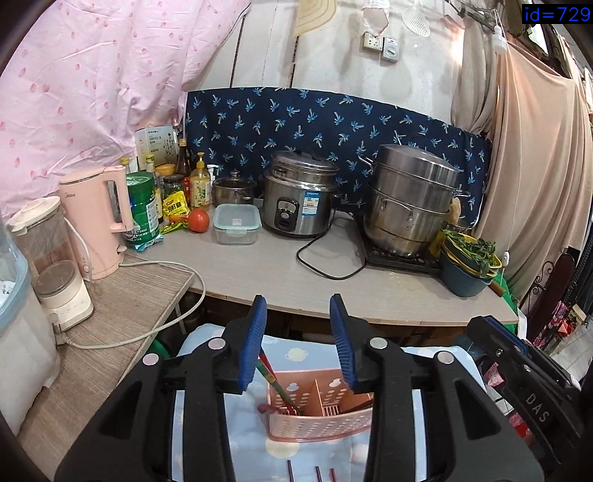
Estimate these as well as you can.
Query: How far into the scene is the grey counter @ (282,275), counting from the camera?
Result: That's 0.594 metres.
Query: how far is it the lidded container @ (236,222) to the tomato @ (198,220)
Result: Looks like 0.140 metres.
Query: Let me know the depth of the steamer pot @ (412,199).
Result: Looks like 0.578 metres.
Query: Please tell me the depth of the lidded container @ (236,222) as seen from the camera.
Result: 0.672 metres from the camera.
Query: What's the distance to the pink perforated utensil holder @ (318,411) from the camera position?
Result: The pink perforated utensil holder @ (318,411) sits about 0.243 metres away.
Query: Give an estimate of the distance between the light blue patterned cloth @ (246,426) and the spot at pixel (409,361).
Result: About 0.348 metres, straight-line.
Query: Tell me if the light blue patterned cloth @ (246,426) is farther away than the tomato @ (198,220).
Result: No.
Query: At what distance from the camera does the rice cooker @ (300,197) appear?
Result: 0.690 metres, roughly.
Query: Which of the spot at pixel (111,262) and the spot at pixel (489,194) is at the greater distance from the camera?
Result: The spot at pixel (489,194) is farther.
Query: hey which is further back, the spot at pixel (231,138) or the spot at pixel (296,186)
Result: The spot at pixel (231,138), by depth.
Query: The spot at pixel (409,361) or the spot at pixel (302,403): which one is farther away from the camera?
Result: The spot at pixel (302,403).
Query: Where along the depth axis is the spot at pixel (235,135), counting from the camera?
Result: Looks like 0.910 metres.
